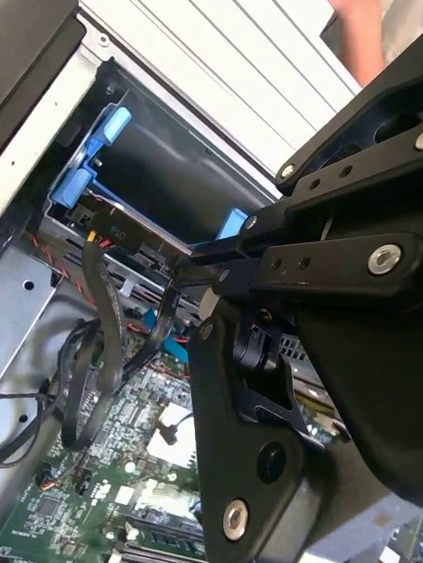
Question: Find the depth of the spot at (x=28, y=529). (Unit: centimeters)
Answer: 27.6 cm.

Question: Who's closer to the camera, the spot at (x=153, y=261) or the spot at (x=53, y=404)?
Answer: The spot at (x=153, y=261).

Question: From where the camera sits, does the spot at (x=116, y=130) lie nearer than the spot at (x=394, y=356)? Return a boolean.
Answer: False

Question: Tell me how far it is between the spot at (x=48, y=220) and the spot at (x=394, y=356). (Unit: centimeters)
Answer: 14.2 cm.

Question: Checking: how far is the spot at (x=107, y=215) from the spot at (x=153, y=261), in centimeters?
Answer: 3.0 cm.

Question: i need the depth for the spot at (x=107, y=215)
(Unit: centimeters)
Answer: 16.4 cm.

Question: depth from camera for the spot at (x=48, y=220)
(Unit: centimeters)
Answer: 15.7 cm.

